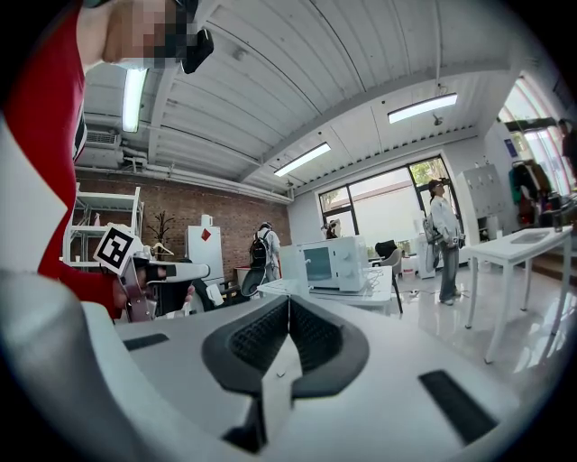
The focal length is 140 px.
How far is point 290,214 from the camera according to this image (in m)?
4.338

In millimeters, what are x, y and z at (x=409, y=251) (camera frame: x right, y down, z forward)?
(2761, 496, 2521)

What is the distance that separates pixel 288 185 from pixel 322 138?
4.067 ft

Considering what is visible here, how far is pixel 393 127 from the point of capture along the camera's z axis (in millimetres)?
1776

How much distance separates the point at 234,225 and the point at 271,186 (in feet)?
5.039

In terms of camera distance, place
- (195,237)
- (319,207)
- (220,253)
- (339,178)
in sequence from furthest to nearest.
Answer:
(319,207), (339,178), (220,253), (195,237)

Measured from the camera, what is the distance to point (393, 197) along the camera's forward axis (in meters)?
2.723

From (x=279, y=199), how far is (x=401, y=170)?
3.241 metres

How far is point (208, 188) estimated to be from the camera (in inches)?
101.03

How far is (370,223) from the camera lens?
3.068 metres

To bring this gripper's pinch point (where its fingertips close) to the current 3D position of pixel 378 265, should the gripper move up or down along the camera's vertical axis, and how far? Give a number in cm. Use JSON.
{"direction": "down", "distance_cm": 45.6}

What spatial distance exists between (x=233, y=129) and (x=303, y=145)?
4.088 feet

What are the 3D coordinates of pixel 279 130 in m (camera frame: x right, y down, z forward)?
(-0.168, -1.582, 1.889)

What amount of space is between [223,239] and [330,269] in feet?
8.417

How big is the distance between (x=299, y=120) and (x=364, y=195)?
93.96 inches

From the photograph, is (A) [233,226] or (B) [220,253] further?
(A) [233,226]

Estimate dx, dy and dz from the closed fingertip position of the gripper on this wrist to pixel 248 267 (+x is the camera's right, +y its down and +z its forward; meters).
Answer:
(-0.822, 0.708, 2.520)

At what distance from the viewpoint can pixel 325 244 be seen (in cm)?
61.0

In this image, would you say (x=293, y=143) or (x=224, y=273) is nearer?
(x=293, y=143)

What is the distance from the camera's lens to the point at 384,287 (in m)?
0.503

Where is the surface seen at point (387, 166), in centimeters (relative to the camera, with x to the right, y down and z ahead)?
(227.1, -147.3, 261.2)

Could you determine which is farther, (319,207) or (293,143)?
(319,207)

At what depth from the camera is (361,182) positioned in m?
3.198

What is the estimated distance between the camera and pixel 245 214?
3164mm

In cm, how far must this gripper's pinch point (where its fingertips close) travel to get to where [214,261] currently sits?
216.4

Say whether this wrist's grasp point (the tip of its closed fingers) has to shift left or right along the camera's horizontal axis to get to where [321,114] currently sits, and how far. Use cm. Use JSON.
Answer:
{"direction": "right", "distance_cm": 47.3}

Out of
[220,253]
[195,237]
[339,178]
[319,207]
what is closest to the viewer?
[195,237]
